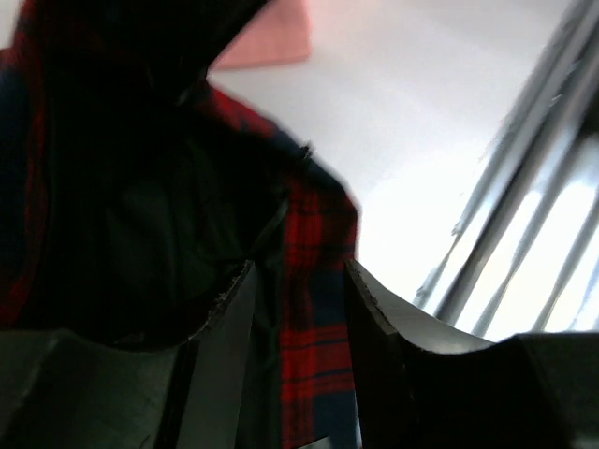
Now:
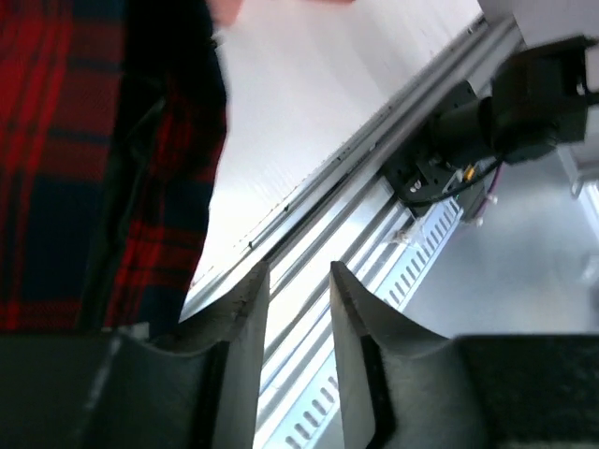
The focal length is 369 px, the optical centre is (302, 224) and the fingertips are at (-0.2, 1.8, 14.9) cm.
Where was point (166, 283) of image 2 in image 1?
[331, 388]
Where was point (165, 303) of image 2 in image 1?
[338, 411]
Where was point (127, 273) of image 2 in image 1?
[291, 387]
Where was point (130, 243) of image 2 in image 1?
[285, 355]
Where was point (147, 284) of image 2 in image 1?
[314, 394]
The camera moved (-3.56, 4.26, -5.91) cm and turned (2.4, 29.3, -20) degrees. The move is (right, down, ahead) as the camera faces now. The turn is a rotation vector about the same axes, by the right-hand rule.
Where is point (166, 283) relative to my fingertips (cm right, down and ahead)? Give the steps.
In image 1: (331, 388)
Lens distortion: small
With the camera's turn undone = (331, 388) rotated by (-2.4, -29.3, 20) degrees = (59, 396)
Disparity in y = 396 - 283 = 113 px
Pixels from centre = 396 - 224 = 172 px
Depth = (focal length * move down - pixels from centre * move ahead) / disparity = (369 * 4.26 - 172 * (-5.91)) / 113 = (1571.94 - (-1016.52)) / 113 = 2588.46 / 113 = 22.9 cm
Right of the camera = (x - centre x) * depth / focal length = (166 - 302) * 22.9 / 369 = -8.4 cm
Down from the camera = (y - centre y) * depth / focal length = (283 - 224) * 22.9 / 369 = 3.7 cm
From the fingertips = (right, down, depth) - fingertips = (-8.4, 3.7, 22.9) - (-0.2, 1.8, 14.9) = (-8.2, 1.9, 8.0) cm
If I closed now, would that point be between the fingertips? no
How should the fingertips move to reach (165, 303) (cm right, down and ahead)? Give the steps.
In image 1: (338, 411)
Lens distortion: small
With the camera's turn undone = (338, 411) rotated by (-2.4, -29.3, 20) degrees = (57, 423)
Disparity in y = 423 - 303 = 120 px
Pixels from centre = 423 - 224 = 199 px
Depth = (focal length * move down - pixels from centre * move ahead) / disparity = (369 * 4.26 - 199 * (-5.91)) / 120 = (1571.94 - (-1176.09)) / 120 = 2748.03 / 120 = 22.9 cm
Right of the camera = (x - centre x) * depth / focal length = (165 - 302) * 22.9 / 369 = -8.5 cm
Down from the camera = (y - centre y) * depth / focal length = (303 - 224) * 22.9 / 369 = 4.9 cm
From the fingertips = (right, down, depth) - fingertips = (-8.5, 4.9, 22.9) - (-0.2, 1.8, 14.9) = (-8.3, 3.1, 8.0) cm
If I closed now, would that point be between the fingertips? no
